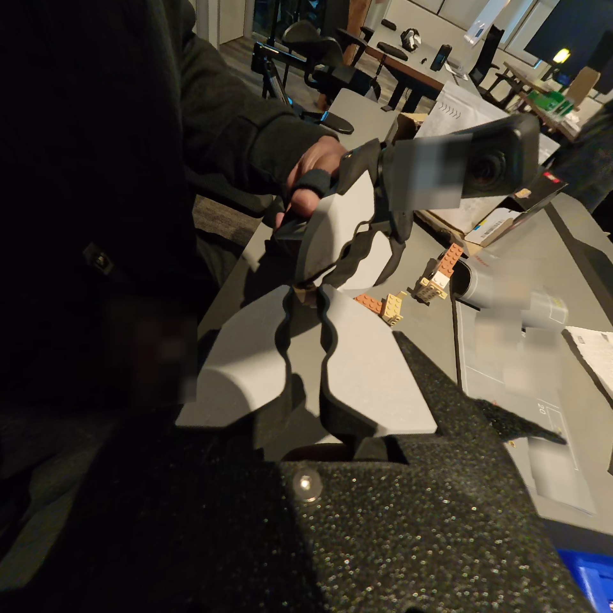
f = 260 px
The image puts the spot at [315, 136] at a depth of 243 millimetres.
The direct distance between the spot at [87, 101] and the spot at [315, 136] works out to 172 millimetres.
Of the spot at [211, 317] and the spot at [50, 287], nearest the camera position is the spot at [50, 287].
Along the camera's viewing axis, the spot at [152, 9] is 149 millimetres out.
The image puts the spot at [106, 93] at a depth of 146 millimetres.
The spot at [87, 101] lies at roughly 139 millimetres from the camera.
